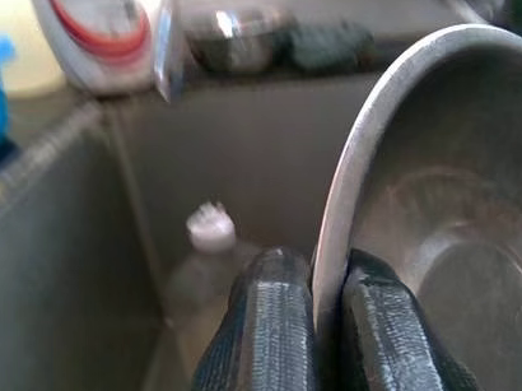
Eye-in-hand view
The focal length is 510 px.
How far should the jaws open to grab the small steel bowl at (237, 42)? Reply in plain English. To grasp the small steel bowl at (237, 42), the gripper must open about 7.2 centimeters.
